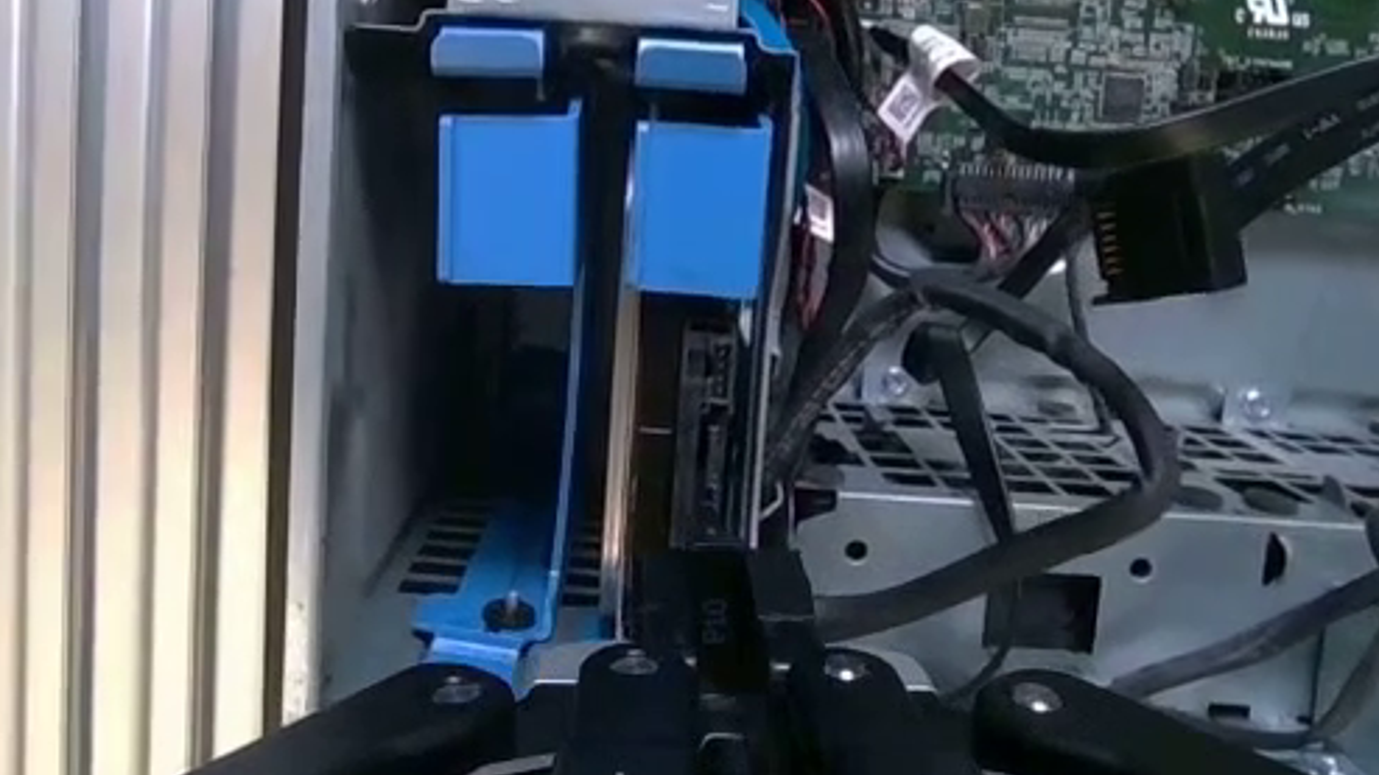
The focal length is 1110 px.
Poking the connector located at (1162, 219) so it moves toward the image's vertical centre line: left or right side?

right

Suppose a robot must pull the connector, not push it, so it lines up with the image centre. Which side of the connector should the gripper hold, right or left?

left

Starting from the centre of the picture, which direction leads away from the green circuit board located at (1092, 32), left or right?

left

